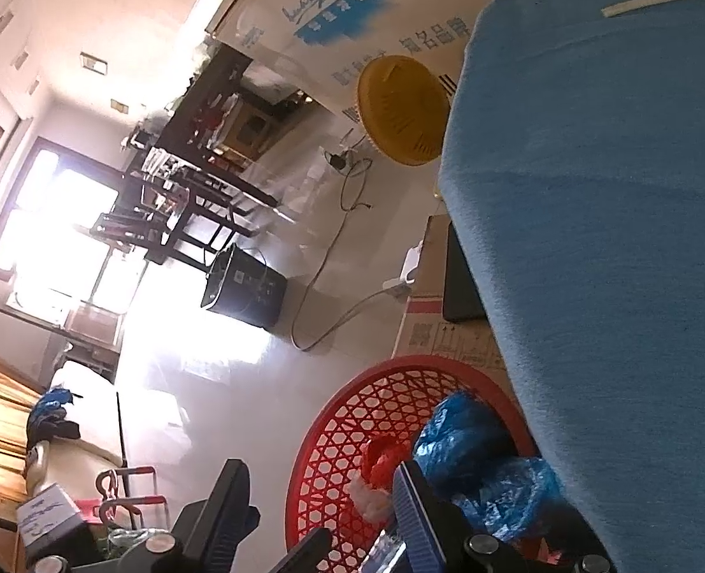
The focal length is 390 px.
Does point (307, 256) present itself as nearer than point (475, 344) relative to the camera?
No

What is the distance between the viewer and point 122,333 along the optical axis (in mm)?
4166

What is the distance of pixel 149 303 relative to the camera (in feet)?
12.96

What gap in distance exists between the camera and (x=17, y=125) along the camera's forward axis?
3247mm

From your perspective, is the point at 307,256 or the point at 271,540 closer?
the point at 271,540

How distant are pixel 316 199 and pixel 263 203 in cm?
53.6

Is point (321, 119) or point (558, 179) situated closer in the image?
point (558, 179)

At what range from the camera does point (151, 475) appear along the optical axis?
2.16m

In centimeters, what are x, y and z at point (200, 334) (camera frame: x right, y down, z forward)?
(-94.4, 28.0, 231.2)

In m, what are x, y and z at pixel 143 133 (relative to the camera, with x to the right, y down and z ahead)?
(-2.398, -1.960, 3.980)

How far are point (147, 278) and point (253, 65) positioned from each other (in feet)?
10.39

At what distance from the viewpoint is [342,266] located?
4.681 feet

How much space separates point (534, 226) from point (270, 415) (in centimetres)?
136.7

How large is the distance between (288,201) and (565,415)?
2.08m

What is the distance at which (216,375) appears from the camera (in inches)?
74.20

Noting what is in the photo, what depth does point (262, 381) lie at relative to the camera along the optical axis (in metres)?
1.53

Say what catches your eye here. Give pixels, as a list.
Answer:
- basket (330, 445)

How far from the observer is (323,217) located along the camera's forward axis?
5.603ft
